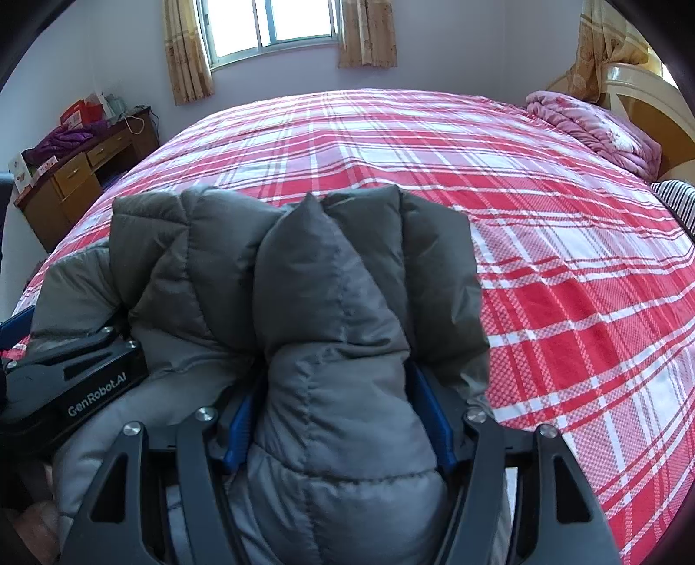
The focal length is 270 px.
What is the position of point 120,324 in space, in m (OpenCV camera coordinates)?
(-0.121, 0.015, 0.112)

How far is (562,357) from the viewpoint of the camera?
0.110 meters

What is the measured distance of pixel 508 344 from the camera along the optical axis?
0.123 metres

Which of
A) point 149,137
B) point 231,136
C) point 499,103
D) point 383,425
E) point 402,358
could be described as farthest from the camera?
point 149,137

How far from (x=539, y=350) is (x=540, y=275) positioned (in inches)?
2.50

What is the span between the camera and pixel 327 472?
64 millimetres

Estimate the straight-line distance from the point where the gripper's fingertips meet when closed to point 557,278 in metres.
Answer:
0.168

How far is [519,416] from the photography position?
3.81 inches

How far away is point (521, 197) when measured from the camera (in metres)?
0.214

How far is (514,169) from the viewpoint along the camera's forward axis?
26.0cm

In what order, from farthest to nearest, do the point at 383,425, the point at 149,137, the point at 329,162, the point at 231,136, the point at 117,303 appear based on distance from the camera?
1. the point at 149,137
2. the point at 231,136
3. the point at 329,162
4. the point at 117,303
5. the point at 383,425

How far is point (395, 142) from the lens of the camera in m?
0.316

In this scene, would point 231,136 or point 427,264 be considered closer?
point 427,264

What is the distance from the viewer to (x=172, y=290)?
10.2 centimetres

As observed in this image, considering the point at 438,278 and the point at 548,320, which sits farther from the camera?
the point at 548,320

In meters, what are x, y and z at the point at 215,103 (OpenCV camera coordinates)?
(-0.904, -1.434, 1.430)

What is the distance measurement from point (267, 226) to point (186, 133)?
34.05 inches

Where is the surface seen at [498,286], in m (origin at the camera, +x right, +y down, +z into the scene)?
(0.103, -0.008, 0.150)

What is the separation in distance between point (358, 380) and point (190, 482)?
5.7 cm

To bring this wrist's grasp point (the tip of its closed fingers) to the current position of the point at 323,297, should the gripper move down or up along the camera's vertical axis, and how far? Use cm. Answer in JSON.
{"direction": "up", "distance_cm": 3.7}

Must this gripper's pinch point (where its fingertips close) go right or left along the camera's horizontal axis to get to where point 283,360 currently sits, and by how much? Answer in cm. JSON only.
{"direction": "left", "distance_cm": 2.0}

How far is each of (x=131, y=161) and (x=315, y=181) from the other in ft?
6.659

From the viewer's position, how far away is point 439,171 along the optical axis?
25.2cm

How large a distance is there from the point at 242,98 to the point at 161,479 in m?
2.136

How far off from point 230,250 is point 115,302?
97 mm

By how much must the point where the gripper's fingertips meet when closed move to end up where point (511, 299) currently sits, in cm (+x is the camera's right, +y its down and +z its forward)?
(10.7, -3.5, 1.3)
